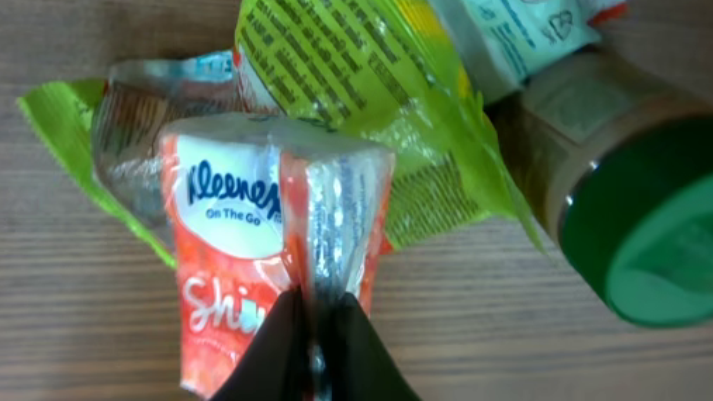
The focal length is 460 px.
> where's the green printed packet @ 349,62 from the tool tip, lateral vertical and depth
Roughly is fine. Answer in a sentence.
Relative to the gripper's fingertips, the green printed packet @ 349,62 is positioned 0.01 meters to the right, 0.04 meters up and 0.05 meters forward.
